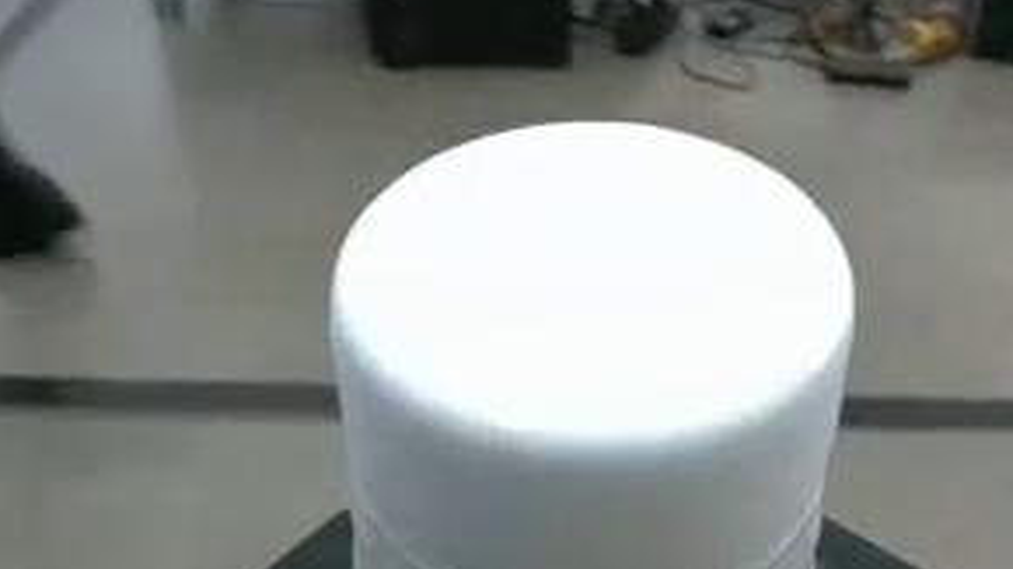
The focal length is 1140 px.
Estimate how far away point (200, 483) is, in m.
1.720
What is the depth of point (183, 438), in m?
1.794
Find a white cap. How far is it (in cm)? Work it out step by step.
Pixel: (595, 281)
Opposite edges: (347, 432), (833, 432)
Apparent size = 833 - 347 = 486 px
Actual size ≈ 2.9 cm
Distance from the camera = focal length * actual size / apparent size = 1140 * 2.9 / 486 = 6.8 cm
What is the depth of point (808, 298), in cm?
6.6
